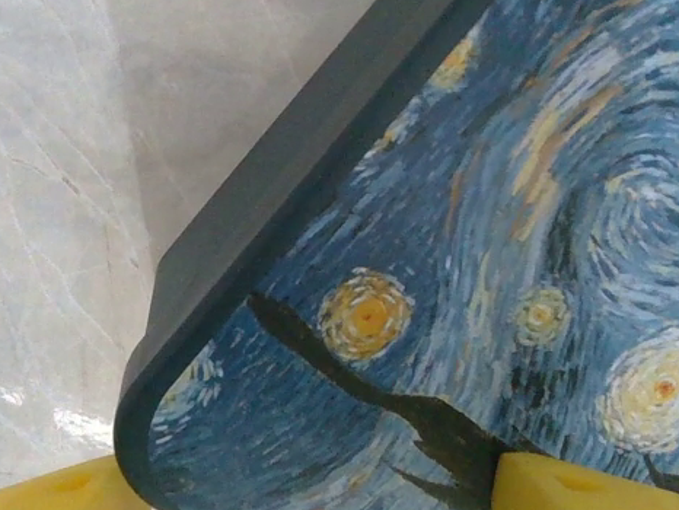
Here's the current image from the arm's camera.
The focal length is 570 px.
Question: depth from camera for the blue tin at column 515, row 209
Answer: 7.9 cm

Question: Please tell me the depth of the spot at column 516, row 493 as seen from the camera.
Answer: 8.4 cm

Question: need distance the spot at column 516, row 493 to the blue tin at column 515, row 209
Answer: 4.2 cm

Question: the depth at the spot at column 392, row 330?
Answer: 7.9 cm

Question: depth from camera for the spot at column 490, row 263
Answer: 8.0 cm

Question: Which is farther out, the spot at column 676, row 171 or the spot at column 61, row 41?
Answer: the spot at column 61, row 41

Question: How far is the spot at column 257, row 507 from where the picture was taken?
Answer: 8.2 cm

Question: What distance is the spot at column 306, row 426 from the camera at?
Answer: 8.0 cm

